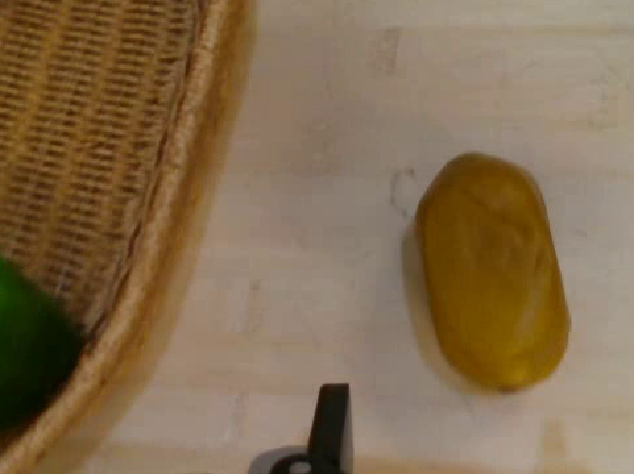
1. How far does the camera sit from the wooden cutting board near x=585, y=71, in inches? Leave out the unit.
13.9
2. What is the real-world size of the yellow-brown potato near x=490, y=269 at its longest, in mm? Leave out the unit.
91
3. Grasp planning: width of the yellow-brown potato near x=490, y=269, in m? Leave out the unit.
0.049
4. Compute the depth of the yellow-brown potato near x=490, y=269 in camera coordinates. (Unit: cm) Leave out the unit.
28.2
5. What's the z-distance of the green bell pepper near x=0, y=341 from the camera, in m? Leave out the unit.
0.274
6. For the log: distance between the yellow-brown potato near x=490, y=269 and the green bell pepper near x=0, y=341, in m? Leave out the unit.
0.170
